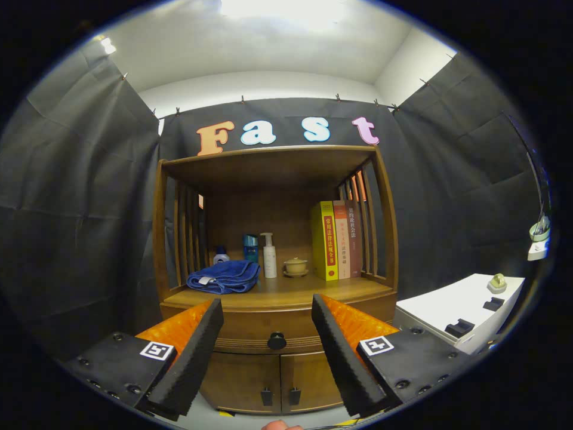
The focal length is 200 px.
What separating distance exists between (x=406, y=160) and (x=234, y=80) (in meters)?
1.791

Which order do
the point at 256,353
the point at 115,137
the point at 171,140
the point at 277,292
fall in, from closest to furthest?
1. the point at 256,353
2. the point at 277,292
3. the point at 115,137
4. the point at 171,140

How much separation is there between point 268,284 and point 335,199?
48.8 centimetres

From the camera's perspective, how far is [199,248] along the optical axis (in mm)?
666

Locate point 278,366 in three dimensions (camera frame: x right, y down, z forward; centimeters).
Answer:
(-0.5, 40.1, 32.1)

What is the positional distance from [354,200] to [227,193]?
1.651ft

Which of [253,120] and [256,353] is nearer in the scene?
[256,353]

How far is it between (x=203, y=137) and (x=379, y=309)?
1636mm

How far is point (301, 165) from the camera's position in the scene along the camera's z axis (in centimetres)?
57.1

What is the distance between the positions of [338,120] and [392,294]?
1.502m

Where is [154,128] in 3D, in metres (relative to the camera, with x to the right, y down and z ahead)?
(-0.994, -0.796, 1.127)

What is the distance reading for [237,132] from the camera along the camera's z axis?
1369 millimetres

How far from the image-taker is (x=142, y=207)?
93.8cm

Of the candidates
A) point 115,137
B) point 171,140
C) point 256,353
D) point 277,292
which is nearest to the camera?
point 256,353

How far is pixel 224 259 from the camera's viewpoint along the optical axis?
728mm

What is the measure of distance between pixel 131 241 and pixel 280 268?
2.654 ft

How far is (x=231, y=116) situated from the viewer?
1.394m

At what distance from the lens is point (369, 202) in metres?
0.561

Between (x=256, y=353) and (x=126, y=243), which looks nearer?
(x=256, y=353)

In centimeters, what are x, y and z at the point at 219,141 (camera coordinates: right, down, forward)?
(-50.2, -66.2, 135.1)

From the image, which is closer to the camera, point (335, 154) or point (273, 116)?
point (335, 154)

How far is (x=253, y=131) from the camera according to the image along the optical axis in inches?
53.97

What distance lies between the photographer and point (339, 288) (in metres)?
0.485
